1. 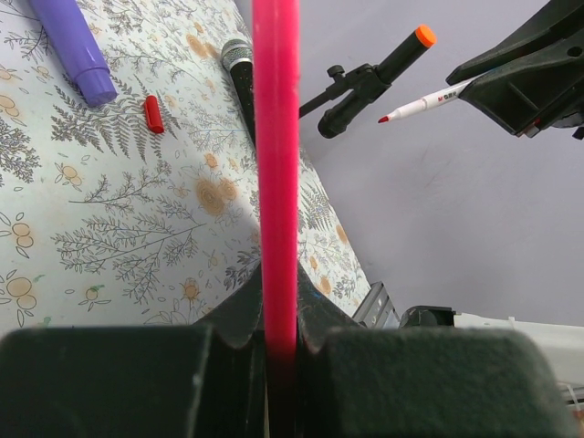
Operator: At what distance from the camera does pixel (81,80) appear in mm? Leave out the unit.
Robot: 290
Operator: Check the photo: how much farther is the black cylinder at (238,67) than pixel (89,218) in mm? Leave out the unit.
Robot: 280
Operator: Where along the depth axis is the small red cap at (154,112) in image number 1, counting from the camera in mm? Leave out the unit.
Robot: 359
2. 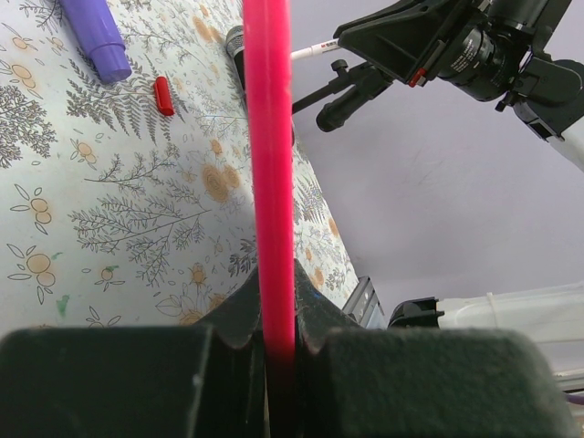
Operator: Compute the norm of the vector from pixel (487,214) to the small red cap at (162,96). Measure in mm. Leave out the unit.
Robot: 606
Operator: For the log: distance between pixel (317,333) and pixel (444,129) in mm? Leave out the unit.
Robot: 702
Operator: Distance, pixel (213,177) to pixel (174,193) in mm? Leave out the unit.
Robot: 75
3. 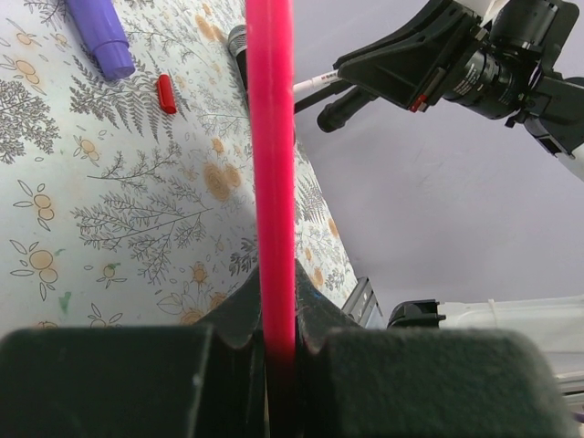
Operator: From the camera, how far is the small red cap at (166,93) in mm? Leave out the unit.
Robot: 351
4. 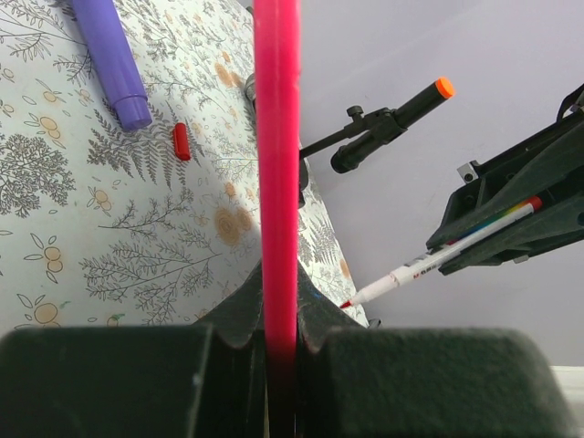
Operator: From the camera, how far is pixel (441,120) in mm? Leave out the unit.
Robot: 685
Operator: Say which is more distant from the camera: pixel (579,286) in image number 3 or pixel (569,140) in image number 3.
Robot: pixel (579,286) in image number 3
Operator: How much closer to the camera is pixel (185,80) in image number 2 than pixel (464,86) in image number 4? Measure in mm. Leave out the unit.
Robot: 250
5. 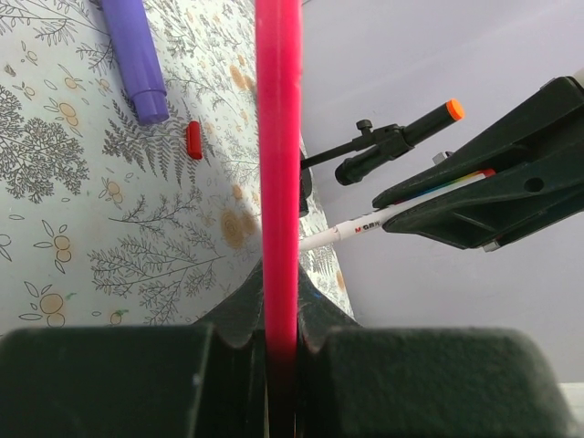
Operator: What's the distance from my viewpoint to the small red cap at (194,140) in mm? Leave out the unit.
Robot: 363
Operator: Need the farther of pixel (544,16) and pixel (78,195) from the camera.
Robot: pixel (544,16)
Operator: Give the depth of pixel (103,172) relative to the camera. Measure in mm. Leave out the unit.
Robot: 256
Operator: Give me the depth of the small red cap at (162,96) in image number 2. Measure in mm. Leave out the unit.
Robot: 352
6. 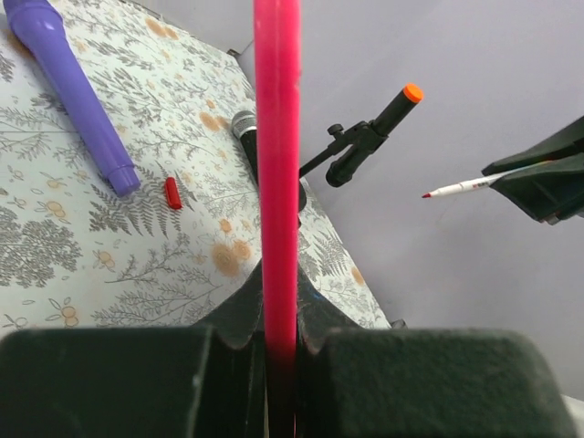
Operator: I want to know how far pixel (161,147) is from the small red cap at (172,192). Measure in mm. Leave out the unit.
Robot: 81
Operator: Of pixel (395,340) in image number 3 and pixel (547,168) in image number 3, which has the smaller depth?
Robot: pixel (395,340) in image number 3
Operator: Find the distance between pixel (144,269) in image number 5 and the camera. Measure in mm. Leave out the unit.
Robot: 264
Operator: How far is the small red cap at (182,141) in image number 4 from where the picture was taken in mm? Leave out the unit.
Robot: 365
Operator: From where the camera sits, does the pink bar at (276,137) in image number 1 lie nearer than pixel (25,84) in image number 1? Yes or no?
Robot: yes
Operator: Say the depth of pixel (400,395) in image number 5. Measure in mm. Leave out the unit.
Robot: 31
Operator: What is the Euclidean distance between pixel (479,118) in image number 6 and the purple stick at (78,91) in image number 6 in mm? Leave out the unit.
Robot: 648
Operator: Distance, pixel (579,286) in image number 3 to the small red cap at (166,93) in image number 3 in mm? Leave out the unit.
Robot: 748
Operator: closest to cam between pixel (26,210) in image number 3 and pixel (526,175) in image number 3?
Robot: pixel (26,210) in image number 3
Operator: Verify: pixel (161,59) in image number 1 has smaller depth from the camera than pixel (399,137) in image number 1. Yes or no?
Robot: yes
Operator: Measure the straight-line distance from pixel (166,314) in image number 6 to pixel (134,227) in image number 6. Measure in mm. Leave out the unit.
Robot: 94
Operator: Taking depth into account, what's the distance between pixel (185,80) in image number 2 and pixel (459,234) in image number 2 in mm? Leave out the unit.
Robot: 568
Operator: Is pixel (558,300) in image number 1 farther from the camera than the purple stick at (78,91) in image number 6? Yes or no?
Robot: yes
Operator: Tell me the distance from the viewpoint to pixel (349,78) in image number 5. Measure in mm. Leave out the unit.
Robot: 767
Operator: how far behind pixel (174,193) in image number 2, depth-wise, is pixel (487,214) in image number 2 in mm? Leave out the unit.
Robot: 344
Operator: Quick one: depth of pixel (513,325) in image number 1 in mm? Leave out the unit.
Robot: 407
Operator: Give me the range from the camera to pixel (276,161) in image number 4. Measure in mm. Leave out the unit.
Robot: 56
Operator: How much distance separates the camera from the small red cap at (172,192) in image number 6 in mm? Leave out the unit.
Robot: 418
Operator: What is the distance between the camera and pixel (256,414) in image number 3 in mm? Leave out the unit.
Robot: 72
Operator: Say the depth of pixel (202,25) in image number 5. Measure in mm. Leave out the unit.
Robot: 476
